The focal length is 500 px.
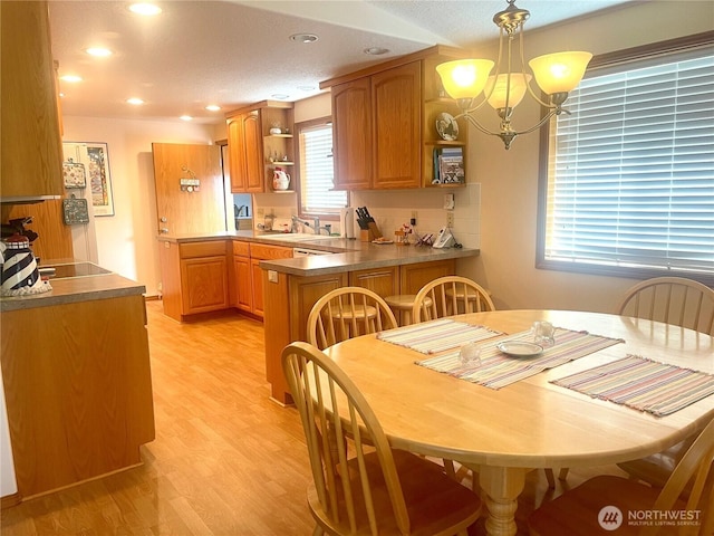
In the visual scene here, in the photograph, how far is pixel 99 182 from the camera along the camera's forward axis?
588 centimetres

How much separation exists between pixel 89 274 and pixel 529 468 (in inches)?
106

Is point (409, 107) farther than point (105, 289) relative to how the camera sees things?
Yes

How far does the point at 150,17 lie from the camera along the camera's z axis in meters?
2.54

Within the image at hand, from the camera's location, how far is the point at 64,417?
2.27 metres

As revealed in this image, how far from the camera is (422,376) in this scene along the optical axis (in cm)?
158

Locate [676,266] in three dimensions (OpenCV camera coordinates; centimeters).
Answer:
(170, -1, 268)

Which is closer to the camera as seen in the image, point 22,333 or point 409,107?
point 22,333

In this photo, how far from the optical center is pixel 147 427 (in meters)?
2.51

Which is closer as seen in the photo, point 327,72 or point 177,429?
point 177,429

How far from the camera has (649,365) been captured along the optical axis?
1.61 m

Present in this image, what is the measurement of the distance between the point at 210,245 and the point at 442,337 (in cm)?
381

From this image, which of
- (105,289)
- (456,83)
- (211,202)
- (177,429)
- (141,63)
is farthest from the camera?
(211,202)

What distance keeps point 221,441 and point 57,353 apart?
941mm

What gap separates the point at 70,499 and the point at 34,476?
0.19 m

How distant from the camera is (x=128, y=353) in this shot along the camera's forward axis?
7.94ft

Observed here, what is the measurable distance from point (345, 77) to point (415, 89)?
744 mm

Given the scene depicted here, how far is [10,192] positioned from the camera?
6.30 ft

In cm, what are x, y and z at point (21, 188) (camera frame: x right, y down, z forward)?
(-129, -31, 194)

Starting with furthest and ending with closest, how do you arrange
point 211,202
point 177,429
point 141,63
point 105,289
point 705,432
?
point 211,202 > point 141,63 > point 177,429 > point 105,289 > point 705,432

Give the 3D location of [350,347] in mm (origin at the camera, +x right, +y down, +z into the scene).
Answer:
(-23, 298, 1884)

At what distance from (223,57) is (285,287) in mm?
1612

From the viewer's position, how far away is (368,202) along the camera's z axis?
4.48 meters
